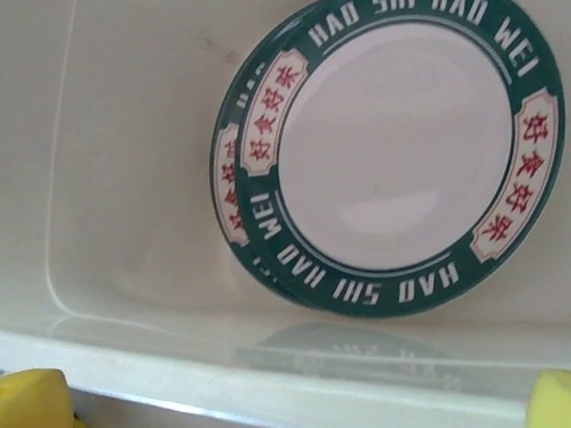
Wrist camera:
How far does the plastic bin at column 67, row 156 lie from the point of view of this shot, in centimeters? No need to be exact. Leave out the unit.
27
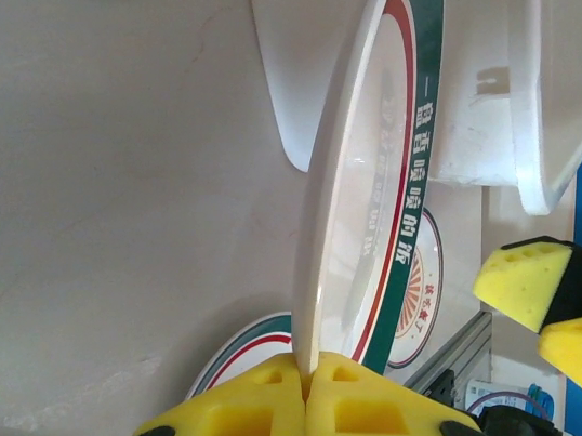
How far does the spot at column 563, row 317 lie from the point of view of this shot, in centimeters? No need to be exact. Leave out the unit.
25
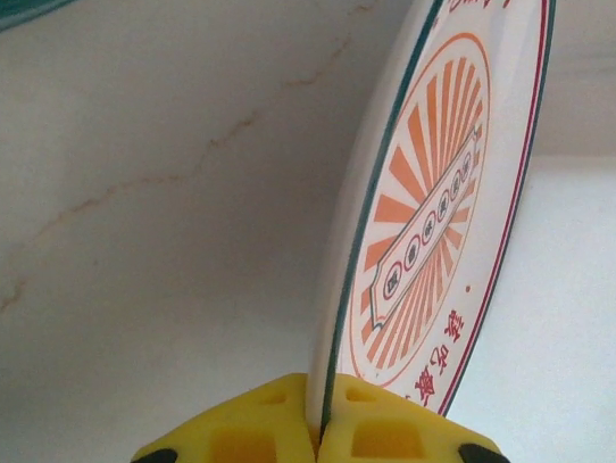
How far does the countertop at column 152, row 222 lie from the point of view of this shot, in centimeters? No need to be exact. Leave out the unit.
10
